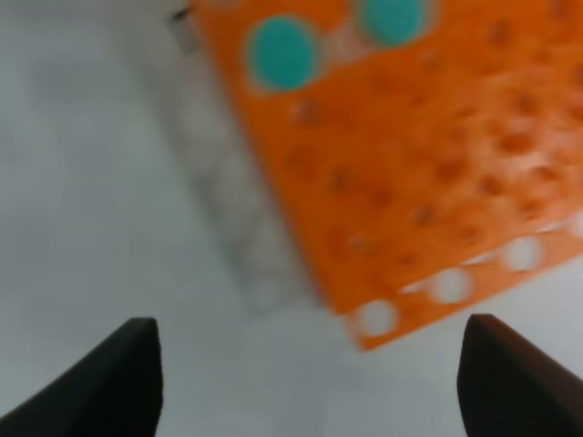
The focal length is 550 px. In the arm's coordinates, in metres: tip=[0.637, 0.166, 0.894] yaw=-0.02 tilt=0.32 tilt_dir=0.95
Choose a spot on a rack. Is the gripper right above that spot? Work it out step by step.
Rack: at (410, 164)
Going straight down, the gripper lands at: (243, 238)
Offset right in the picture ≈ 0.071 m
Offset up in the picture ≈ 0.037 m
Picture right, in the arm's axes = (cos(yaw), sin(yaw)) = (cos(-0.02), sin(-0.02)) = (1.000, -0.020)
Picture up, in the arm's axes = (-sin(yaw), cos(yaw)) = (0.020, 1.000)
Move = offset right · picture right + offset up · picture up = 0.071 · (1.000, -0.020) + 0.037 · (0.020, 1.000) = (0.072, 0.036) m
New position = tip + move = (0.637, 0.166) + (0.072, 0.036) = (0.709, 0.202) m
Length of the move = √(0.072² + 0.036²) = 0.080 m
Lined up (within 0.02 m)? 0.080 ≥ 0.02, so no
